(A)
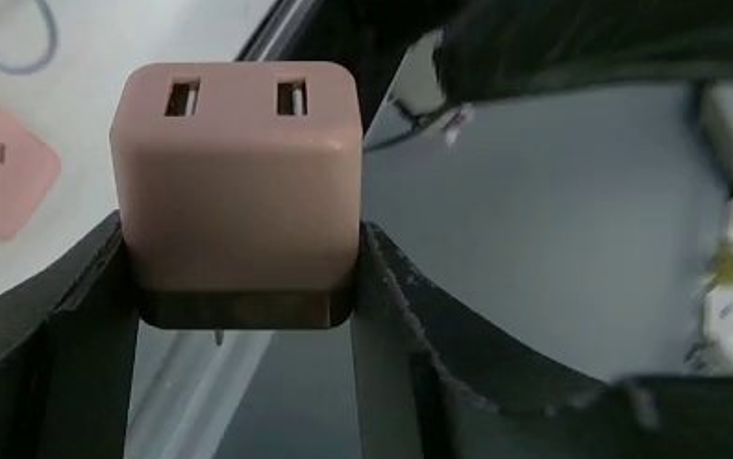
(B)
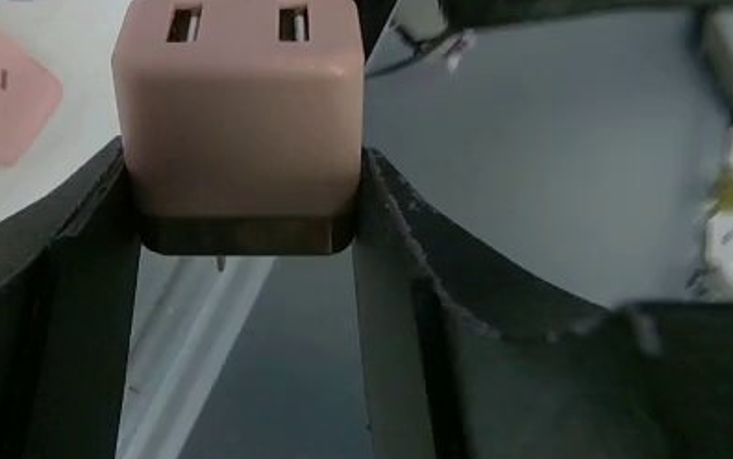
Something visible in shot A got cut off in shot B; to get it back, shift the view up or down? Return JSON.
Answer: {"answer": "up"}
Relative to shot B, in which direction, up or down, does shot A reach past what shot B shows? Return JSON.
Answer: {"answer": "up"}
